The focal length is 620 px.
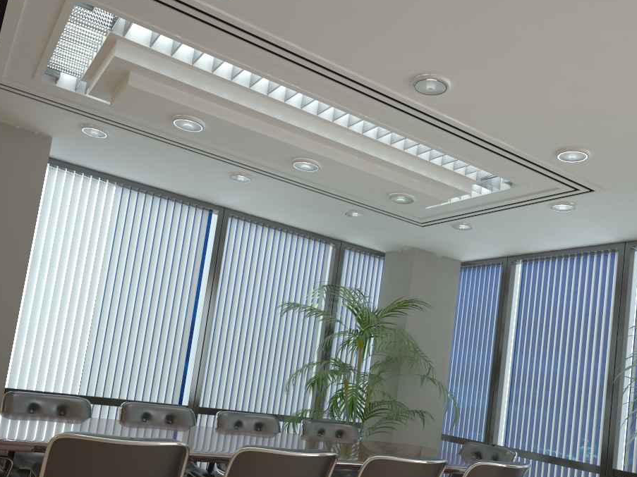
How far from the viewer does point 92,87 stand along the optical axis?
4311 millimetres

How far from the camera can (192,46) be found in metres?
3.75

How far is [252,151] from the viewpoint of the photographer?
478 cm

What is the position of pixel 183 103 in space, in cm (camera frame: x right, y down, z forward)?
(-86, -85, 413)

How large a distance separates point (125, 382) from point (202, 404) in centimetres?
89

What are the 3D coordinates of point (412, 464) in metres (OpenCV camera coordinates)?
(0.56, 1.33, 3.54)

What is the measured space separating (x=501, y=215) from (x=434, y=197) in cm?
115

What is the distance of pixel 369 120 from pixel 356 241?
3616 mm

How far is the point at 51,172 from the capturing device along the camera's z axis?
250 inches

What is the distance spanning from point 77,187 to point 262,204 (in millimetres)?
1882

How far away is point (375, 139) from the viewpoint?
470cm

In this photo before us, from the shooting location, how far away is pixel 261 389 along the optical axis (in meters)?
7.24

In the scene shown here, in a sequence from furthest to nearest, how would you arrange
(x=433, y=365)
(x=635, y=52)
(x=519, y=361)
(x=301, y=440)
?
1. (x=433, y=365)
2. (x=519, y=361)
3. (x=301, y=440)
4. (x=635, y=52)

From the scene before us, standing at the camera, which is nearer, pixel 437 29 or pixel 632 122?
pixel 437 29

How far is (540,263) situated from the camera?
7.30 meters

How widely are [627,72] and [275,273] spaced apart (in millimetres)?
4903

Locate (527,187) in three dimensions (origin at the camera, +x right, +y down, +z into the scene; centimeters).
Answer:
(172, -42, 519)

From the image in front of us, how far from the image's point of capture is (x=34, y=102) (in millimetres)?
4910

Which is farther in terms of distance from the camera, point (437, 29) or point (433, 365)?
point (433, 365)

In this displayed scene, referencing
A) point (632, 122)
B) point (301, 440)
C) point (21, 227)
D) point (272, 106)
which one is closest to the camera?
point (632, 122)

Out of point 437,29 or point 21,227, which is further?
point 21,227

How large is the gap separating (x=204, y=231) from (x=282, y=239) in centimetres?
99

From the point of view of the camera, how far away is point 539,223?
20.0ft
